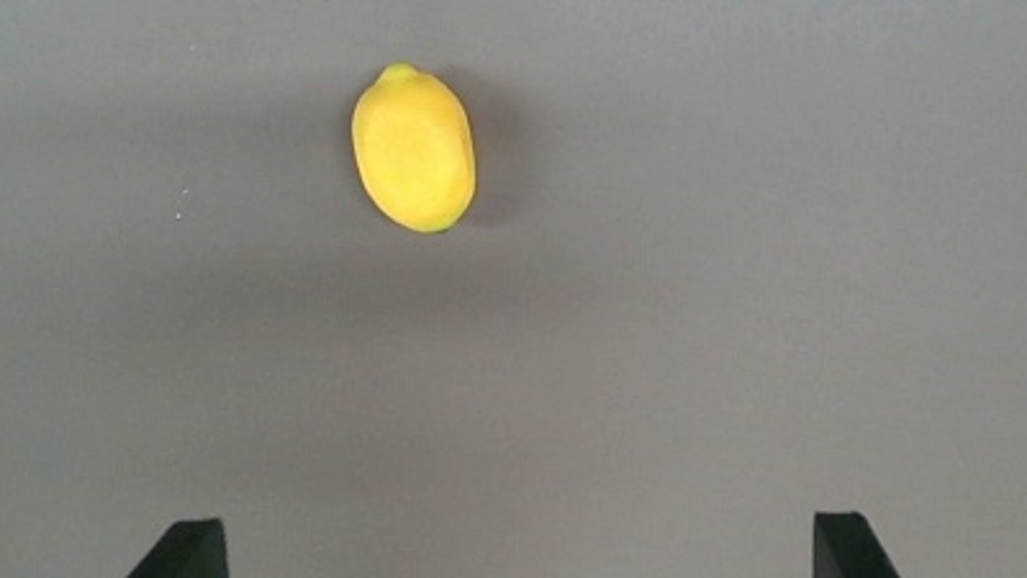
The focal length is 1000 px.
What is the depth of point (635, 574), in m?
0.61
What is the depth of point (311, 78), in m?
0.55
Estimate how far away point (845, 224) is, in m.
0.57
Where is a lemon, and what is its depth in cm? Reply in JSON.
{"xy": [412, 134], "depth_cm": 50.6}
